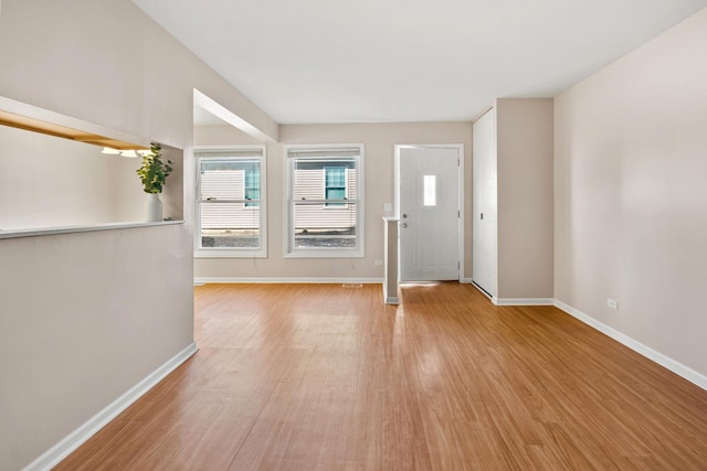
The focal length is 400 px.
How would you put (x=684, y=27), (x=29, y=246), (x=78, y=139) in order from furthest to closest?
(x=684, y=27)
(x=78, y=139)
(x=29, y=246)

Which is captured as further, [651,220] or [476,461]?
[651,220]

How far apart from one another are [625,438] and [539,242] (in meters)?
3.21

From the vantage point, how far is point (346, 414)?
2295mm

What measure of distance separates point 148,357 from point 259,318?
1716mm

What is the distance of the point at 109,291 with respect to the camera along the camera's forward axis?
230 cm

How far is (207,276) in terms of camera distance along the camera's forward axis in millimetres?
6488

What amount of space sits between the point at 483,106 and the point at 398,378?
3938 millimetres

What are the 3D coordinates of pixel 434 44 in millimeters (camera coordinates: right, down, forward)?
(669, -1574, 3273)

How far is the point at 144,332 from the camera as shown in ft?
8.61

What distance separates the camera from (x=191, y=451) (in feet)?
6.39

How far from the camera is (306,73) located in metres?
3.95

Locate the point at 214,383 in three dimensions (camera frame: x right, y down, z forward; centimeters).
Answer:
(-95, 101, 272)

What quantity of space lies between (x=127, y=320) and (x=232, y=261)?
4.05m

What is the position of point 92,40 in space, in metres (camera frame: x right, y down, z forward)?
(-1.43, -1.07, 2.18)

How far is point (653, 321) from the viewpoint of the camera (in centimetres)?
317

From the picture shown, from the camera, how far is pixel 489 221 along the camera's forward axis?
211 inches

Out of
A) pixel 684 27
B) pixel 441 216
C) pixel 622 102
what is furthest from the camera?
pixel 441 216

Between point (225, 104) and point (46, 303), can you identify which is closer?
point (46, 303)

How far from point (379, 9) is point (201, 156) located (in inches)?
182

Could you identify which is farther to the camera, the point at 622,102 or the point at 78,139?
the point at 622,102

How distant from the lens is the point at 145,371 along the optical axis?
2.62m

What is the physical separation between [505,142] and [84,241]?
450 centimetres
